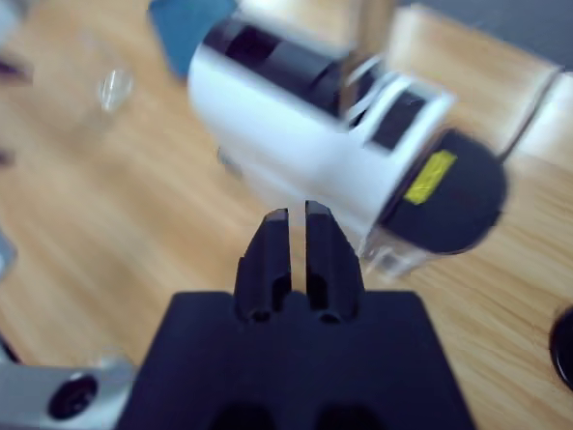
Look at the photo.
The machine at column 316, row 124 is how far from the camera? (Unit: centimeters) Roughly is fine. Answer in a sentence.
The depth of the machine at column 316, row 124 is 20 cm.
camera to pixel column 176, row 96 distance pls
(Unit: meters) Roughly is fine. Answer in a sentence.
Along the camera's viewing axis, pixel column 176, row 96 is 0.51 m out.
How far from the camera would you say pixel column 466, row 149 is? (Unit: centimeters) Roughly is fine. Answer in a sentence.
From the viewpoint of this photo, pixel column 466, row 149 is 22 cm away.
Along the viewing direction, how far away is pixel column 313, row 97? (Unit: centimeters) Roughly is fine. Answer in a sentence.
The camera sees pixel column 313, row 97 at a depth of 20 cm.
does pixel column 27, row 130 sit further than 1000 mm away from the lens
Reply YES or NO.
NO
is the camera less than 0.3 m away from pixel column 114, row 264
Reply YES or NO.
NO
